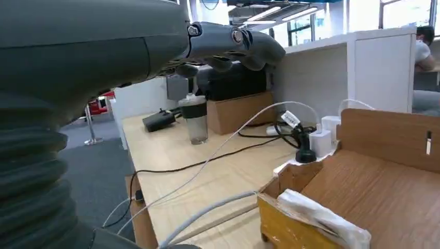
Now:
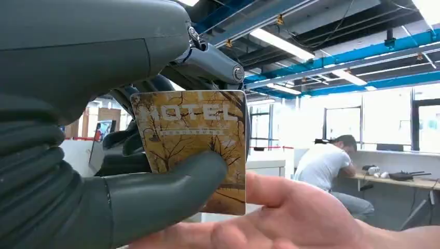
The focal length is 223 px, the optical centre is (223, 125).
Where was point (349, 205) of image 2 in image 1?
[427, 100]
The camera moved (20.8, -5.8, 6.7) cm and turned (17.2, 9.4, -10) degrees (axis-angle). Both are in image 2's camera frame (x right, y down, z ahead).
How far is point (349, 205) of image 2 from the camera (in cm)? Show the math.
In image 1: (427, 100)
Lens distortion: small
Corrected for the turn = (427, 100) rotated by (-17.2, -9.4, 10) degrees = (369, 196)
Parallax in x = 369 - 349 = 20 px
Pixels from centre = 369 - 223 = 146 px
Depth = (focal length * move right - pixels from centre * move ahead) / parallax = (223 * 20.8 - 146 * 6.7) / 20 = (4638.4 - 978.2) / 20 = 3660.2 / 20 = 183.0 cm
